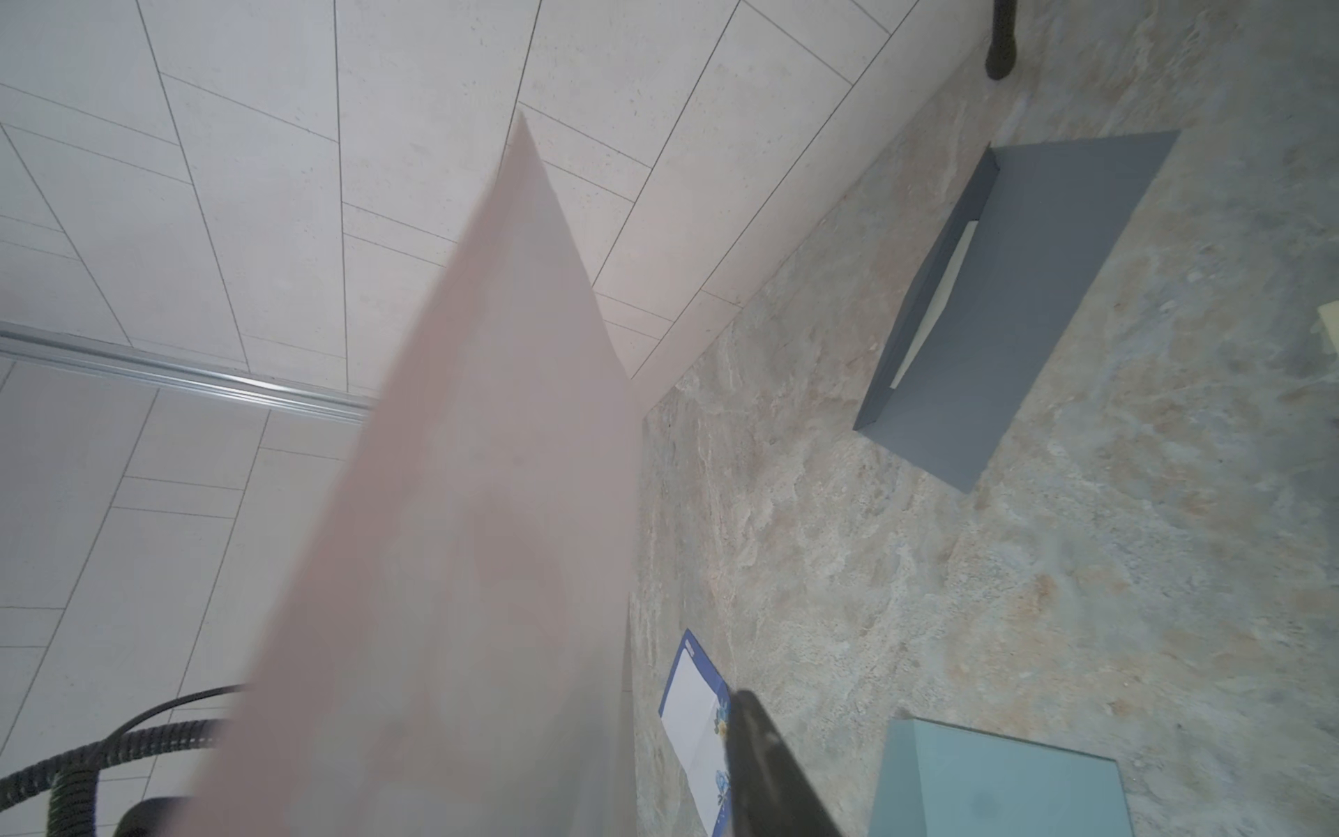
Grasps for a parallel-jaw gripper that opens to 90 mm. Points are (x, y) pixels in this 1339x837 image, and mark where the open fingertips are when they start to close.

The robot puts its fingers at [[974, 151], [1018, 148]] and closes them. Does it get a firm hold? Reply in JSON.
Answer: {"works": false, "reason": "off_balance"}

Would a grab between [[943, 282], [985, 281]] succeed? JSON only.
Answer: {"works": false, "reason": "misses"}

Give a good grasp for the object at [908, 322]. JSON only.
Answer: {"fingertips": [[891, 301], [948, 304]]}

